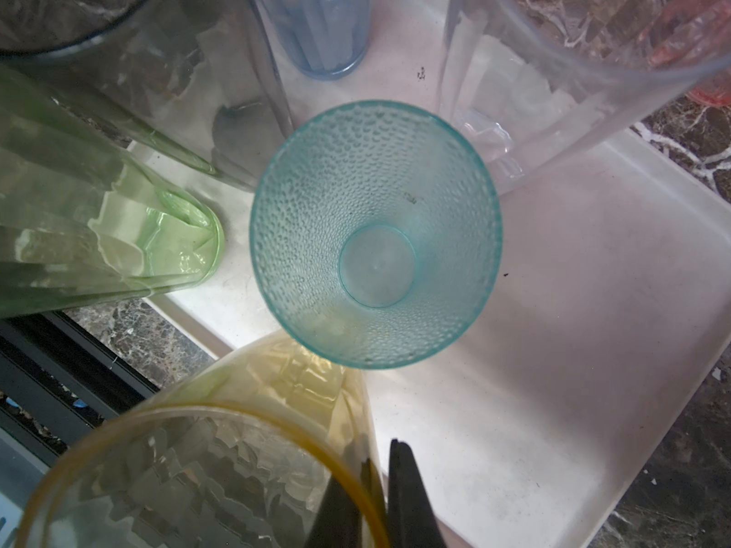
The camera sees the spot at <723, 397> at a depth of 7.8in.
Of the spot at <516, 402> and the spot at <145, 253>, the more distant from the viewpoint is the spot at <516, 402>.
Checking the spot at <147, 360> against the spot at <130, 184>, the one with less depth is the spot at <130, 184>.
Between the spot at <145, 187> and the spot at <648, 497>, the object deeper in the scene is the spot at <648, 497>.
